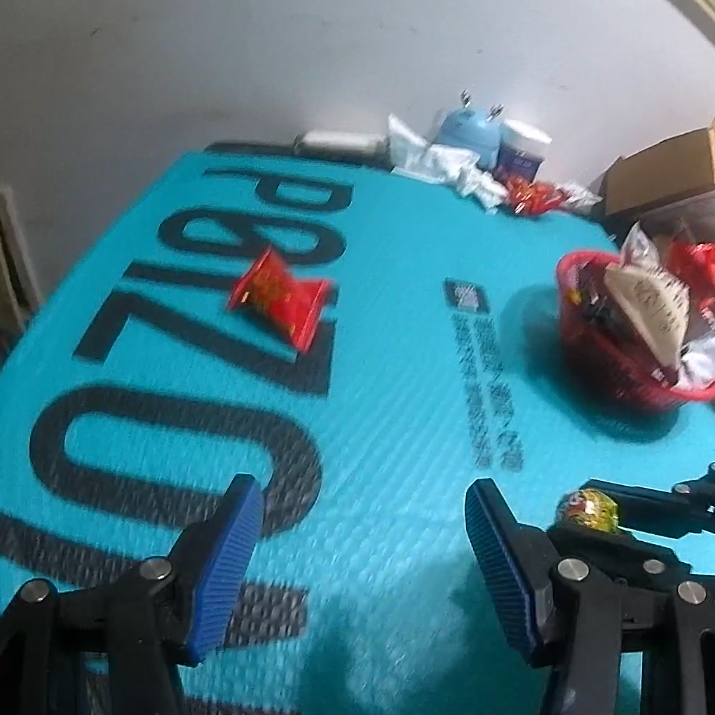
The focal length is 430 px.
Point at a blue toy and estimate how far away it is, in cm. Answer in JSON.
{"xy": [464, 128], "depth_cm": 48.3}
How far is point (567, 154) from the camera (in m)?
0.555
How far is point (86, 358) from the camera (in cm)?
24.0
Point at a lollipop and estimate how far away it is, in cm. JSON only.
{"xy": [588, 510], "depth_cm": 14.6}
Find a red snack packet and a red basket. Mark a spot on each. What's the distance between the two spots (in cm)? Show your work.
Red snack packet: at (282, 296), depth ≈ 27.5 cm
Red basket: at (629, 384), depth ≈ 26.8 cm
Gap in the image plane ≈ 25.2 cm
Depth gap = 27.5 − 26.8 = 0.7 cm
Straight-line distance = √(gap in the image plane² + depth gap²) = √(25.2² + 0.7²) = 25.2 cm
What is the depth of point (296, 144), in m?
0.520
